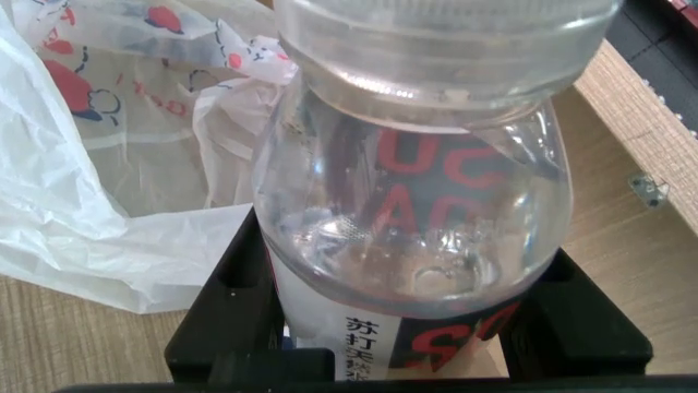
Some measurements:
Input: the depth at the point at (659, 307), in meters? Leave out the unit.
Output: 0.208
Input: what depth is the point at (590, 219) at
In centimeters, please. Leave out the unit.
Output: 22.8
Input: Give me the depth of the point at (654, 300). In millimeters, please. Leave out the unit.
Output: 209
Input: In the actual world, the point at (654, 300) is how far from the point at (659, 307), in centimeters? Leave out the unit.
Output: 0.4
